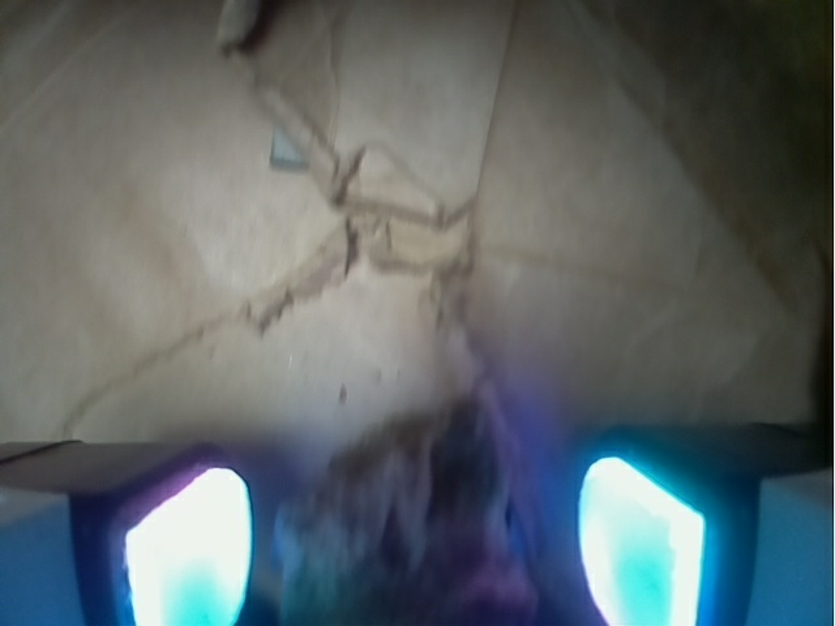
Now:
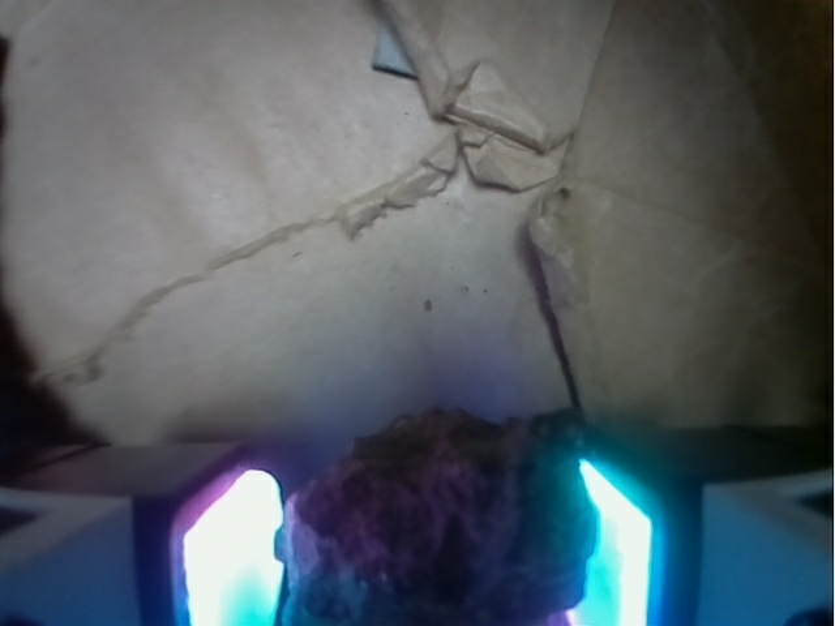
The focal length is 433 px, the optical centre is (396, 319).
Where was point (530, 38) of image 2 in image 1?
[418, 116]
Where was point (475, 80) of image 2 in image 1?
[364, 164]
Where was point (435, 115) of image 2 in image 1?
[330, 203]
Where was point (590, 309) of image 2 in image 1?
[512, 383]
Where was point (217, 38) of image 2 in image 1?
[132, 155]
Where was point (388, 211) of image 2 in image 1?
[294, 300]
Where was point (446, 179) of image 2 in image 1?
[348, 263]
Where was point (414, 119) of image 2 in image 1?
[313, 208]
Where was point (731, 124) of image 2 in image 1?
[650, 169]
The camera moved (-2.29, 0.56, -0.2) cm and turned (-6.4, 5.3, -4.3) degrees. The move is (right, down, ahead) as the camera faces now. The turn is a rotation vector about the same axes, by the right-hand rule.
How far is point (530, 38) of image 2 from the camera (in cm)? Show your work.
In image 1: (418, 116)
Lens distortion: too large to triangulate
Estimated depth ≈ 7.1 cm
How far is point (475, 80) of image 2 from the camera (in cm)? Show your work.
In image 1: (364, 164)
Lens distortion: small
Without the rotation = (364, 164) rotated by (6.4, -5.3, 4.3) degrees = (335, 101)
Shift in x = 335 - 475 = -140 px
Pixels from centre = 335 - 396 = -61 px
Depth = (focal length · move right - pixels from centre · move ahead) / shift = (433 · (-2.29) - (-61) · (-0.2)) / (-140) = (-991.57 - 12.2) / (-140) = -1003.77 / (-140) = 7.2 cm
